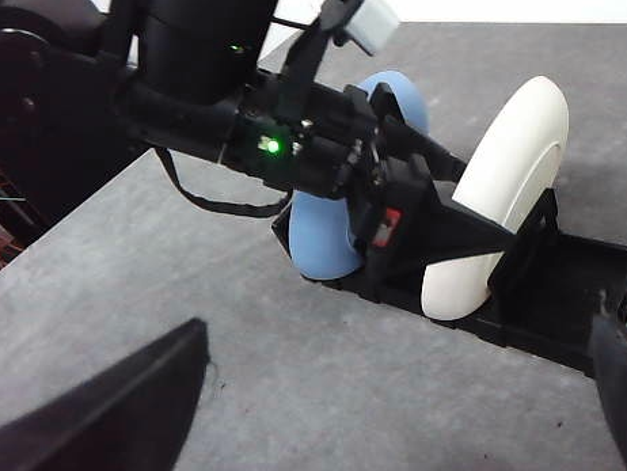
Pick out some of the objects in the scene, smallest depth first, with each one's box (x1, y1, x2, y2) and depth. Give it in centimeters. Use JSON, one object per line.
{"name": "white plate", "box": [421, 76, 569, 320], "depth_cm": 38.6}
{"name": "blue plate", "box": [289, 71, 429, 280], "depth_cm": 49.1}

